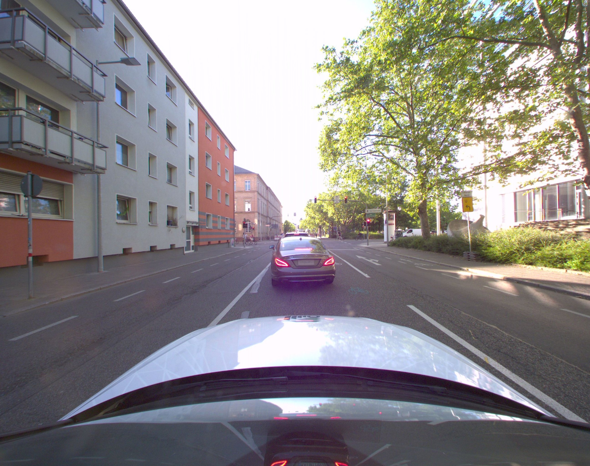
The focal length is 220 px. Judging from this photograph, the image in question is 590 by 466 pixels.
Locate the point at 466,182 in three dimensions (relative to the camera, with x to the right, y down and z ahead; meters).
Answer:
(12.71, -3.71, 16.73)

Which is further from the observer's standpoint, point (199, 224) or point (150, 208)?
point (199, 224)

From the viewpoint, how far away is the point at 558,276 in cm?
678

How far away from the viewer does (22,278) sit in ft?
22.5

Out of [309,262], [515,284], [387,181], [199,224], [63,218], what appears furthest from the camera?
[387,181]

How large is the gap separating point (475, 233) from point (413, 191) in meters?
5.34

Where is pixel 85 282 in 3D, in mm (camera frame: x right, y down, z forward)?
(-7210, 1690, 7453)

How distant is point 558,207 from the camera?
741 inches

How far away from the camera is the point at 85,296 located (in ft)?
19.8

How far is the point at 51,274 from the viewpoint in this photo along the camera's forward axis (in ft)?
25.0

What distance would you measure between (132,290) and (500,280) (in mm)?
11369

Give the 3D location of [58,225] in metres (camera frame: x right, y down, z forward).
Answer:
(-8.44, -0.23, 7.74)

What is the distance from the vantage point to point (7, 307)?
16.7 ft

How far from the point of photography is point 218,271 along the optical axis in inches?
384

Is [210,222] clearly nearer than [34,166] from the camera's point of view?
No

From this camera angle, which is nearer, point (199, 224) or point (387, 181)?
point (199, 224)

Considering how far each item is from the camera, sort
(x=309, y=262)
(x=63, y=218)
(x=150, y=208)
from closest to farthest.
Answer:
1. (x=309, y=262)
2. (x=63, y=218)
3. (x=150, y=208)

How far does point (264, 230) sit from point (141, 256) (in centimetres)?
4117

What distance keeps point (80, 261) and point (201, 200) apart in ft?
35.6

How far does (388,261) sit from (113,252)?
43.8 feet

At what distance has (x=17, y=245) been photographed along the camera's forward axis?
6619 millimetres

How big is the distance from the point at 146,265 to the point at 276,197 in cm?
6234

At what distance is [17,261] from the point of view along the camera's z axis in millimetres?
6592
